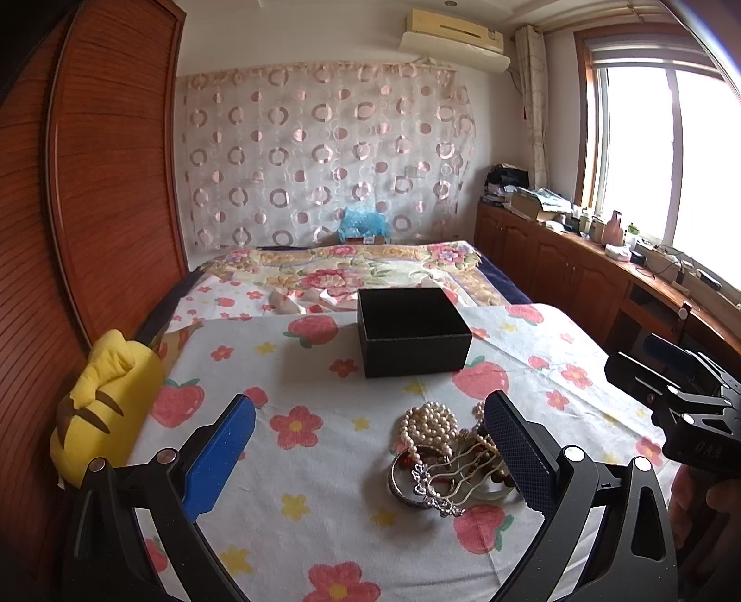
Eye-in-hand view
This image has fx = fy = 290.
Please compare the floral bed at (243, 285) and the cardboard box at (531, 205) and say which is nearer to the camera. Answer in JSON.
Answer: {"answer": "floral bed"}
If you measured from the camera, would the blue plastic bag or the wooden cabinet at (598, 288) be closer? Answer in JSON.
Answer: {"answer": "wooden cabinet"}
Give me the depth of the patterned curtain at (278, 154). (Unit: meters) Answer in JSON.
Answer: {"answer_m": 1.757}
